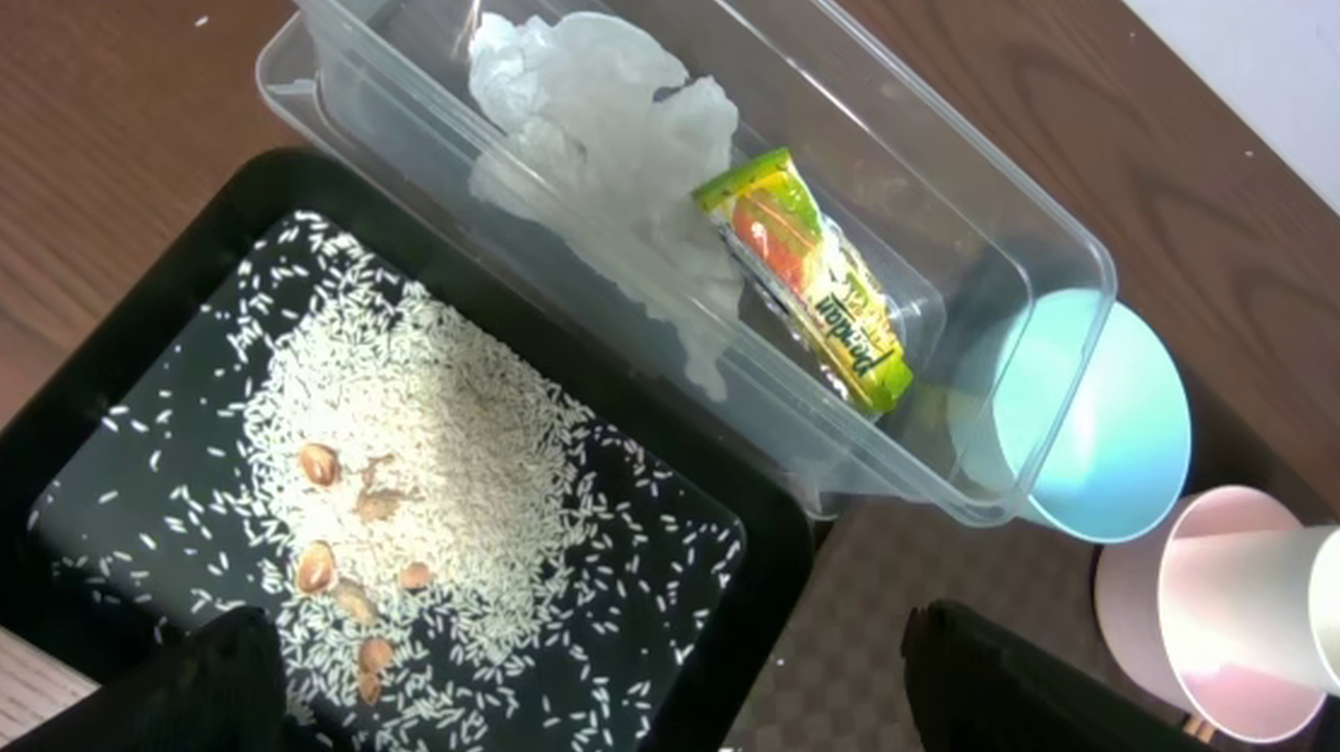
In a mirror-image copy of this picture, where would the snack wrapper be relative to the cup: right or left?
1) right 2) left
1
In this frame rotated by 180 degrees, is the snack wrapper to the right or left of the cup?
1) right 2) left
1
If y coordinates were measured upward from the bottom edge of the photo, which of the cup or the snack wrapper would have the larger y?
1) the snack wrapper 2) the cup
1
If you cropped rows off the bottom of the photo one at a time, which of the snack wrapper or the cup would disappear first?
1) the cup 2) the snack wrapper
1
